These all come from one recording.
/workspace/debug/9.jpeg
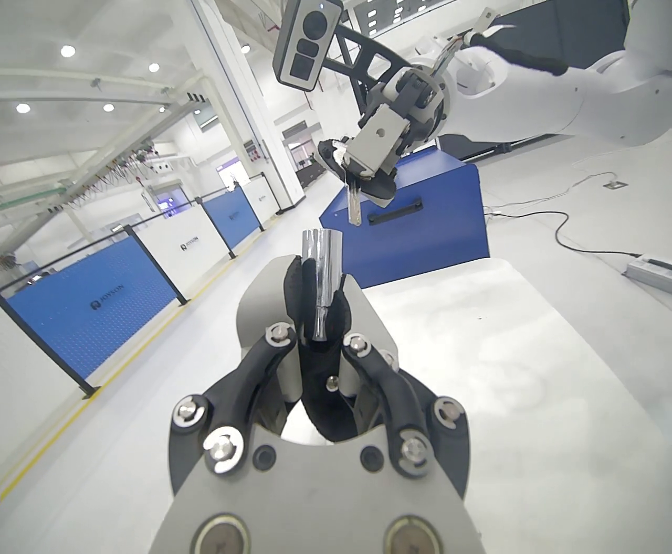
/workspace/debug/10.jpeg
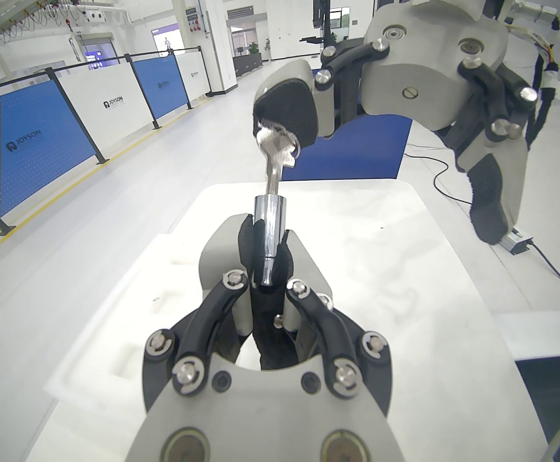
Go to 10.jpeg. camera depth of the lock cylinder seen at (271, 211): 0.12 meters.
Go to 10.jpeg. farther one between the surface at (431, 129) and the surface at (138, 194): The surface at (138, 194).
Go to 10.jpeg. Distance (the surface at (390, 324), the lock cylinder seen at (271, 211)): 0.28 meters.
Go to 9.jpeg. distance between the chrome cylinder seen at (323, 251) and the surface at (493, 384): 0.37 meters.
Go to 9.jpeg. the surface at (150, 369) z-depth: 2.19 meters.
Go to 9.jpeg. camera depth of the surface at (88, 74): 3.30 meters.
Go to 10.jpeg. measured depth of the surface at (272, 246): 0.11 meters.
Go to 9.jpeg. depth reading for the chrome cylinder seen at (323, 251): 0.12 meters.
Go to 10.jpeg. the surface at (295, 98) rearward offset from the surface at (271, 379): 0.06 meters.
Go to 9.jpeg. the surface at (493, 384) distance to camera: 0.34 meters.
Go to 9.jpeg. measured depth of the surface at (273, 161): 5.53 meters.
